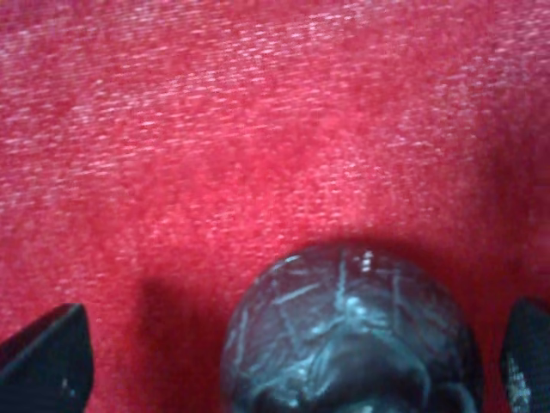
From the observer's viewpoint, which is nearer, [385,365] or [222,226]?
[385,365]

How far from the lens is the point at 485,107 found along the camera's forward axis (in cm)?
14.3

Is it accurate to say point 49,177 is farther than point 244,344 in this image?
Yes

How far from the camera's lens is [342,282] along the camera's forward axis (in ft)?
0.36

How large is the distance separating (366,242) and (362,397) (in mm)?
56

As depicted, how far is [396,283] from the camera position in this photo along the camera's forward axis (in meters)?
0.11

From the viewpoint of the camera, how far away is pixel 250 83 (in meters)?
0.14

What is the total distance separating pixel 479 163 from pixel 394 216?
27 mm

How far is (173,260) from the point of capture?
14.9 centimetres

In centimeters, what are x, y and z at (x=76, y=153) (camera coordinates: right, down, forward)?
(-5.4, -1.4, 14.3)

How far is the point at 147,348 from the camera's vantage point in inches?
6.09

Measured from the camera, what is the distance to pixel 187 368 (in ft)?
0.51

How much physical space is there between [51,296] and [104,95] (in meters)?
0.06

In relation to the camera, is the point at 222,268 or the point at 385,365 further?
the point at 222,268

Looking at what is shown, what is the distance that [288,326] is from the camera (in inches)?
4.28

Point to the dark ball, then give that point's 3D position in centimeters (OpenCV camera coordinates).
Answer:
(344,330), at (1.4, 2.5, 10.5)

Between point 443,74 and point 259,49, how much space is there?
0.163 feet

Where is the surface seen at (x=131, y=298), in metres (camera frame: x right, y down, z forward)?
(-0.041, 0.027, 0.151)
